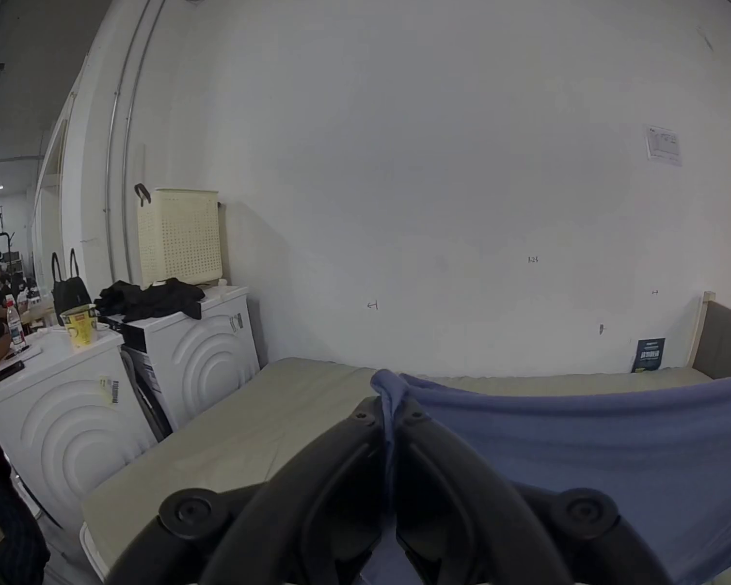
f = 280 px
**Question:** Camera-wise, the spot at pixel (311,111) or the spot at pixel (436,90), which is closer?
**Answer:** spot at pixel (436,90)

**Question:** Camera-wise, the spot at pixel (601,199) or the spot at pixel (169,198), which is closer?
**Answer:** spot at pixel (601,199)

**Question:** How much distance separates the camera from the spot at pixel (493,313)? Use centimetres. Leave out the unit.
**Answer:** 99.3

